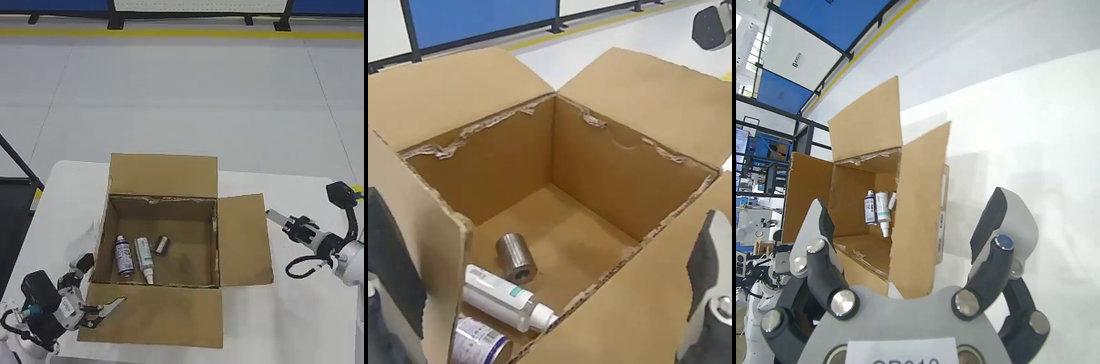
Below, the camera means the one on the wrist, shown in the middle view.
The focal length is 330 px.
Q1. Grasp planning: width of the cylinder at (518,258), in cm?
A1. Close to 4.2 cm.

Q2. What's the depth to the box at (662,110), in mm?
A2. 385 mm from the camera.

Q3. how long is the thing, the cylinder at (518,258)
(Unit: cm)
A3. around 6.4 cm

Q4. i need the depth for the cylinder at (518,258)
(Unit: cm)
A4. About 38.3 cm from the camera.

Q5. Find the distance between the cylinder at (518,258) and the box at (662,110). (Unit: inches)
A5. Just about 9.6 in.

